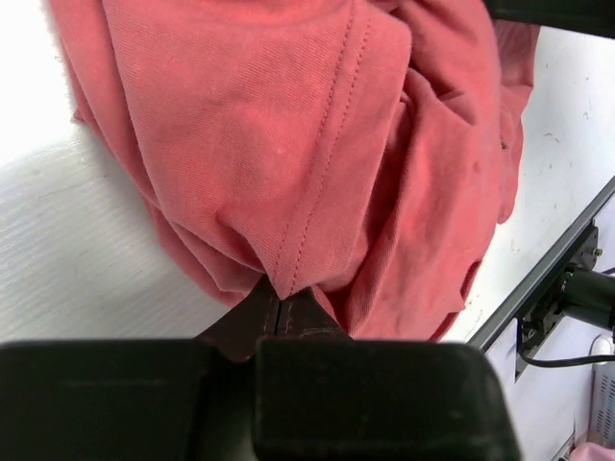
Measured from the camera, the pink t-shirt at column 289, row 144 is 11.1 cm away.
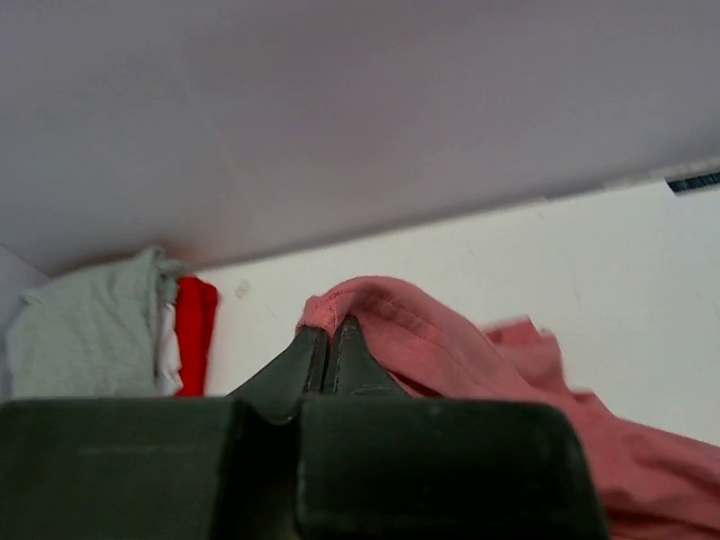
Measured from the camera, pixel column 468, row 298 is 66.2 cm away.
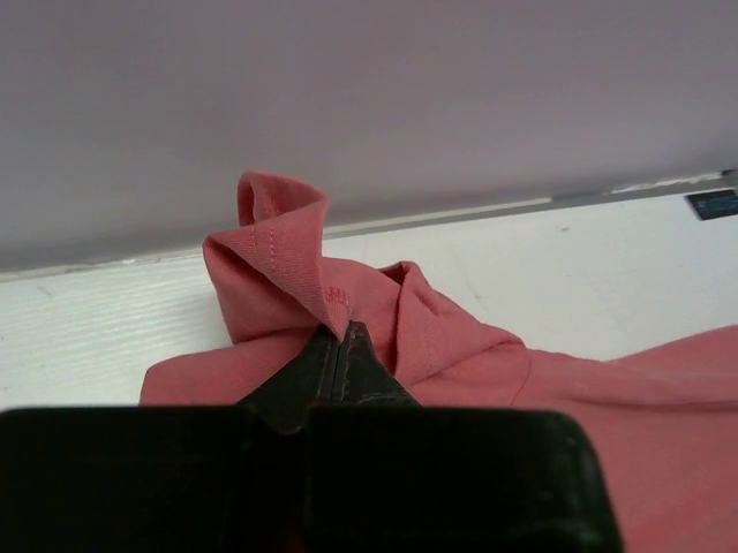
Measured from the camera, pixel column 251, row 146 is 23.6 cm away.
